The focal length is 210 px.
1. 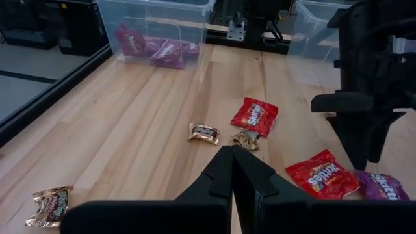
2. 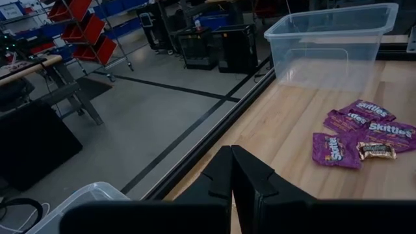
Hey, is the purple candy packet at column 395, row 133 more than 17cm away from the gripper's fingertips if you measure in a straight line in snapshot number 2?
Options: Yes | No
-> Yes
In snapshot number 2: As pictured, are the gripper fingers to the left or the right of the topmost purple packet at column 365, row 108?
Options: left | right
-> left
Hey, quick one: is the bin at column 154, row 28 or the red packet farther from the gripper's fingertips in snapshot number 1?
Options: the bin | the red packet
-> the bin
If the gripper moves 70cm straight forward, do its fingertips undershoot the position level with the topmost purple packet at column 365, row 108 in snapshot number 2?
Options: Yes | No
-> No
